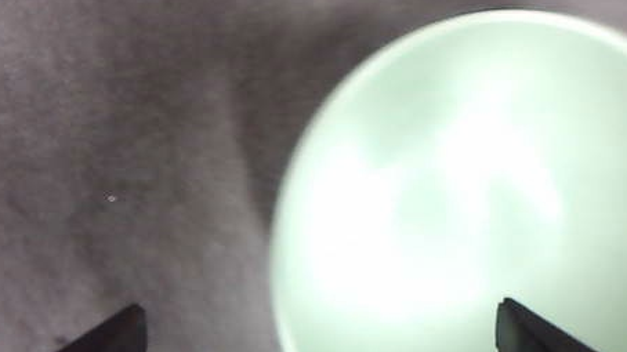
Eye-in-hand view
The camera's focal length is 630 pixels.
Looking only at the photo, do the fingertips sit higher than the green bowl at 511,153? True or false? False
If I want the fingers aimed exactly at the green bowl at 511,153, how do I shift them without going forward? Right by 0.062 m / up by 0.002 m
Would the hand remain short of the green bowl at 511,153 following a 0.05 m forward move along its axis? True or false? True
